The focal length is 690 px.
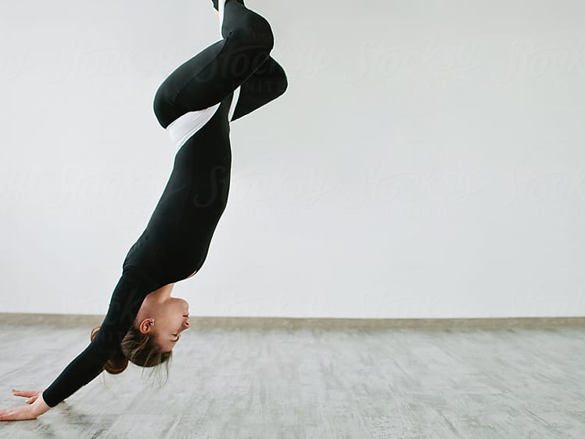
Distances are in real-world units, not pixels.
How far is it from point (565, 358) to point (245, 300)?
7.66 ft

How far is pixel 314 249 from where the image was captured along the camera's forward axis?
5.22m

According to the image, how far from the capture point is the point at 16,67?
17.6ft

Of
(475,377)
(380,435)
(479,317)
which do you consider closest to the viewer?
(380,435)

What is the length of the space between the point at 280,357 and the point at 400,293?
58.6 inches

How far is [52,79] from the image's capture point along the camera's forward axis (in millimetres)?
5344

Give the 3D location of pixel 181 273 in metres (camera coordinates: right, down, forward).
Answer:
(-0.41, 0.20, 2.65)

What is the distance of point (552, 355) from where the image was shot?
3.99m

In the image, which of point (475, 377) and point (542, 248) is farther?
point (542, 248)

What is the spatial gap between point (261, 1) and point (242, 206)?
157 centimetres

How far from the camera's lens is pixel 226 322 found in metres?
5.18

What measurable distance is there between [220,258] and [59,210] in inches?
48.9

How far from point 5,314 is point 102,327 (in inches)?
125

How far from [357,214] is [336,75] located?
1.08m

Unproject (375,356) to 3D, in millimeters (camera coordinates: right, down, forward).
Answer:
(490, 800, 4048)

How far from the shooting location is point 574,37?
5237 millimetres

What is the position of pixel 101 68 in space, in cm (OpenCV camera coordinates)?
(-143, -114, 531)

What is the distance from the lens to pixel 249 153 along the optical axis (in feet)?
17.1

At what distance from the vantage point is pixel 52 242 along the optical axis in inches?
209

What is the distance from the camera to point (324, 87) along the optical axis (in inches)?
206

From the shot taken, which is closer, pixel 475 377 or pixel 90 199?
pixel 475 377

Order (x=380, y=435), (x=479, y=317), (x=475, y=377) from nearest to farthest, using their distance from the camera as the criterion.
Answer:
1. (x=380, y=435)
2. (x=475, y=377)
3. (x=479, y=317)
